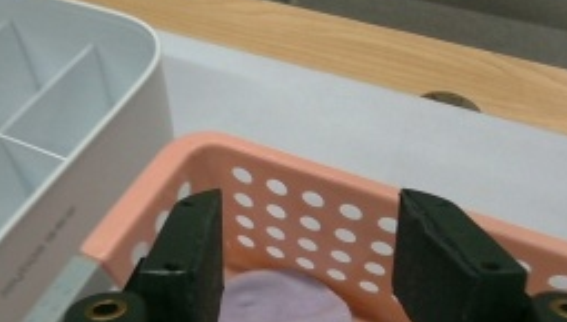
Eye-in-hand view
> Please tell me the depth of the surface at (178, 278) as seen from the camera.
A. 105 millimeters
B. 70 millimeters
B
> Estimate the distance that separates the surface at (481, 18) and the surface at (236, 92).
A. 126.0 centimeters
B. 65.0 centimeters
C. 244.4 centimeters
A
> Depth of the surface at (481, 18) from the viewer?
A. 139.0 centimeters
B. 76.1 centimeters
A
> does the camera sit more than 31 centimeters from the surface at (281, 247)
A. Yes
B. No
B
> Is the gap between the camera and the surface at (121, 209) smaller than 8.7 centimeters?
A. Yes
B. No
B
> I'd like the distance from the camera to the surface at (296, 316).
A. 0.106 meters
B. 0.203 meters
B
